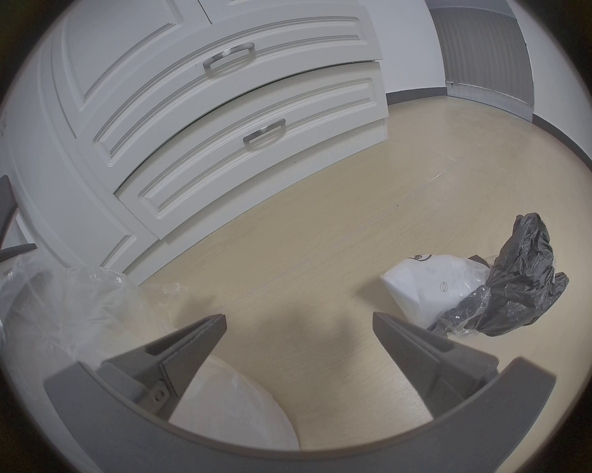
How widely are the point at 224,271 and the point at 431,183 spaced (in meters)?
0.481

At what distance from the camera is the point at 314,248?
0.896ft

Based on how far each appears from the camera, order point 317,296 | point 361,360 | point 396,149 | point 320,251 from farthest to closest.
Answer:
point 396,149
point 320,251
point 317,296
point 361,360

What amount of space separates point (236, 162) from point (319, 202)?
0.718ft

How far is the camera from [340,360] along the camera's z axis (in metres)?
0.150

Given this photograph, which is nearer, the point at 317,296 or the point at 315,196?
the point at 317,296

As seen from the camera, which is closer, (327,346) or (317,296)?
(327,346)

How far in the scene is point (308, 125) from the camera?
34.8cm

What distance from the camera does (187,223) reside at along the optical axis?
1.287ft

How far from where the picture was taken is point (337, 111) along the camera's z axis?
0.346 m

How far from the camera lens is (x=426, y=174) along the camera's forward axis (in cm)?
28.9

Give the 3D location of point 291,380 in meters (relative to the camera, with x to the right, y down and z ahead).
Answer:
(-0.005, 0.171, 0.151)

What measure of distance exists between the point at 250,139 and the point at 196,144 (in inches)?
4.83

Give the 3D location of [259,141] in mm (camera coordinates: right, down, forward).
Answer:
(-86, -225, 336)

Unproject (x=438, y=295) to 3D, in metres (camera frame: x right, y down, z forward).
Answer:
(0.115, 0.047, 0.097)

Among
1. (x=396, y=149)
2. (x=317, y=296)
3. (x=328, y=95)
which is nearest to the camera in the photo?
(x=317, y=296)

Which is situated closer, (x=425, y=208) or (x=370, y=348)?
(x=370, y=348)

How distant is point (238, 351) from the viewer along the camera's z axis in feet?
0.644

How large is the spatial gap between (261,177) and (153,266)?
0.465 metres

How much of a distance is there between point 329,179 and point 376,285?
304mm

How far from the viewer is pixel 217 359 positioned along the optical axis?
0.637 feet

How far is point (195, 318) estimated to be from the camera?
0.848 feet

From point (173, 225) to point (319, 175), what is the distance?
43.1 cm
